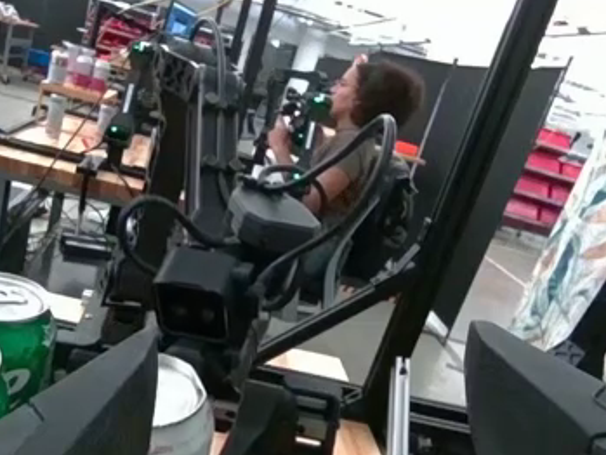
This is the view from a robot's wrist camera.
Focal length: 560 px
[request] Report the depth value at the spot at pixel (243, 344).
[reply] Around 34.5 centimeters.
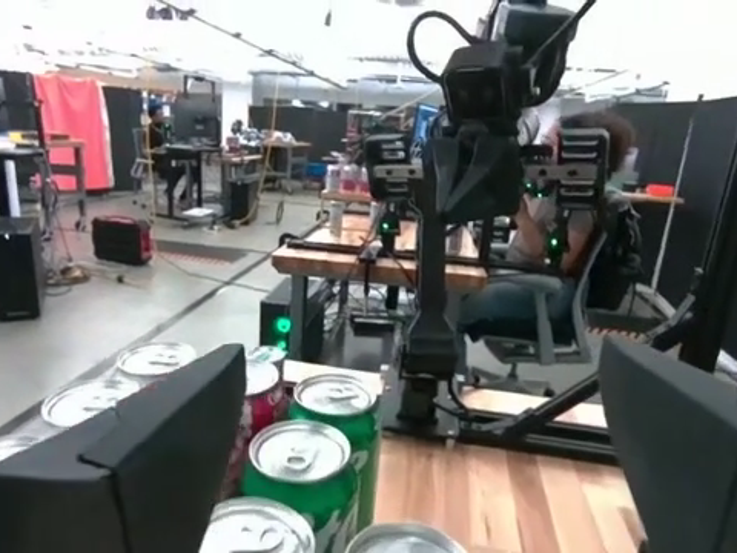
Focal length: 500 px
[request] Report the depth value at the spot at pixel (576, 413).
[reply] Around 82.0 centimeters.
